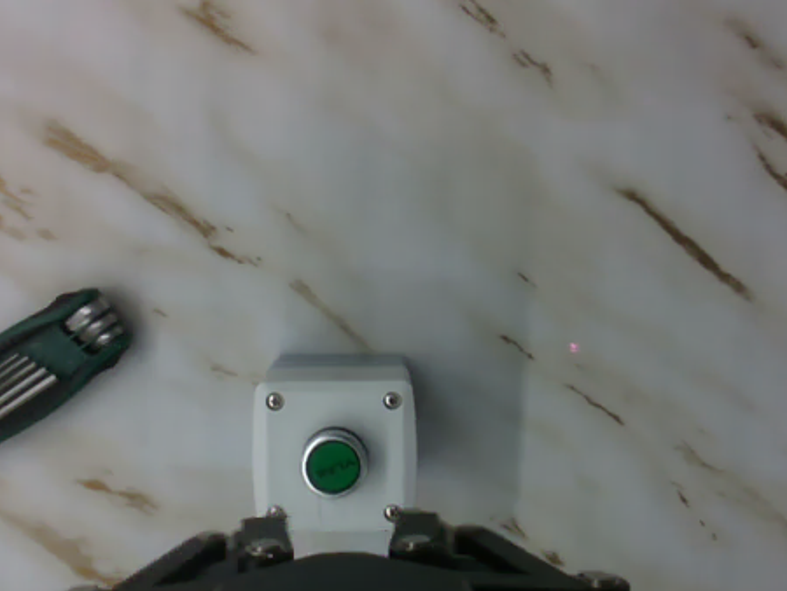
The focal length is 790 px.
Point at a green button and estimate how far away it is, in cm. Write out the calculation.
Location: (333, 465)
Edge pixels: (305, 467), (361, 467)
Size in pixels = 361 - 305 = 56 px
Physical size ~ 2.4 cm
Distance from the camera = focal length * physical size / size in pixels = 790 * 2.4 / 56 = 33.9 cm
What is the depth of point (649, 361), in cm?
40.6
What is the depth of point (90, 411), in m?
0.414
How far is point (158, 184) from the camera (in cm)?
39.9
